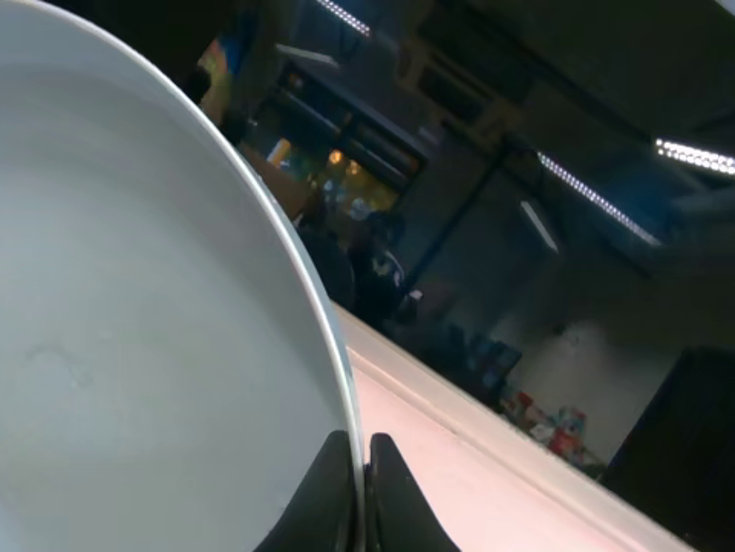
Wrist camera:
Question: Which is nearer in depth, pixel (427, 387) or pixel (516, 135)?
[A] pixel (516, 135) [B] pixel (427, 387)
Answer: B

Question: Does pixel (734, 269) sit beyond the 3.1 m mark from the camera?
[A] No [B] Yes
Answer: A

Question: What's the camera's distance to pixel (591, 351)?
[A] 2.33 m [B] 0.53 m [C] 1.12 m
Answer: A

Question: Distance of pixel (705, 302) from the lens?
[A] 1.12 m [B] 2.22 m
Answer: B

